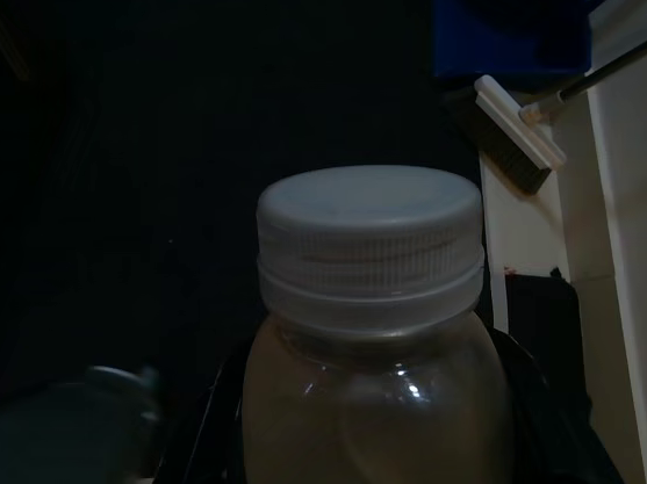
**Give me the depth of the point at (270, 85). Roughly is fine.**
39cm

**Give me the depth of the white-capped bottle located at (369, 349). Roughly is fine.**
6cm

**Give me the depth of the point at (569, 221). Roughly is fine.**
46cm

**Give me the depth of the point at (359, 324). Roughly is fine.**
6cm

